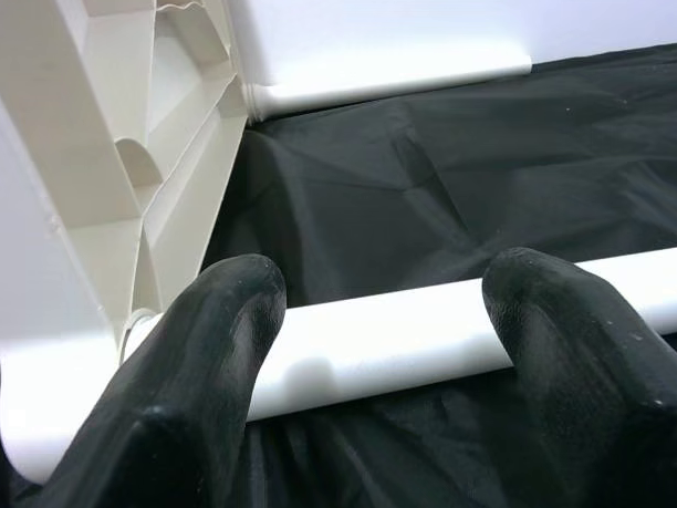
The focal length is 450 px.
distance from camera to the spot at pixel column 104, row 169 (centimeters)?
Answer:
17 cm
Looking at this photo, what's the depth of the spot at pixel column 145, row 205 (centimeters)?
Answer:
19 cm
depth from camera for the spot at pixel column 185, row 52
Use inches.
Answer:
14 in
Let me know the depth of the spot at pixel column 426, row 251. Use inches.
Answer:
11 in
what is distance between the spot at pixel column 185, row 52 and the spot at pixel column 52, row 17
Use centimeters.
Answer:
23 cm
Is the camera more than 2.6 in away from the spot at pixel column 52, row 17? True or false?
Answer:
true
